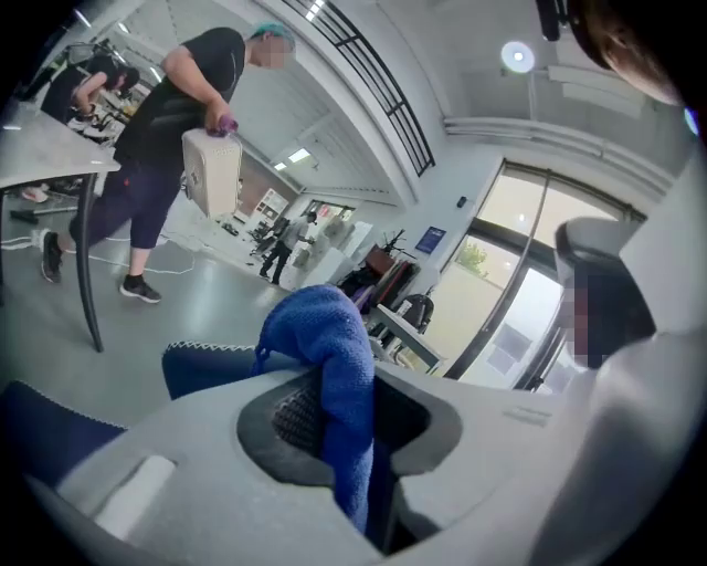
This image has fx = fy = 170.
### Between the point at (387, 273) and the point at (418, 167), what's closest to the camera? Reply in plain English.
The point at (387, 273) is in front.

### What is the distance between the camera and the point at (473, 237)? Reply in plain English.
I'd estimate 2.25 m.

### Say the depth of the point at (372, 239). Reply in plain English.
Somewhere near 2.82 m.

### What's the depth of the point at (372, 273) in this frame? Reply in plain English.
Estimated at 2.08 m.

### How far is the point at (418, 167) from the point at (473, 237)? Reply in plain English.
approx 1.71 m

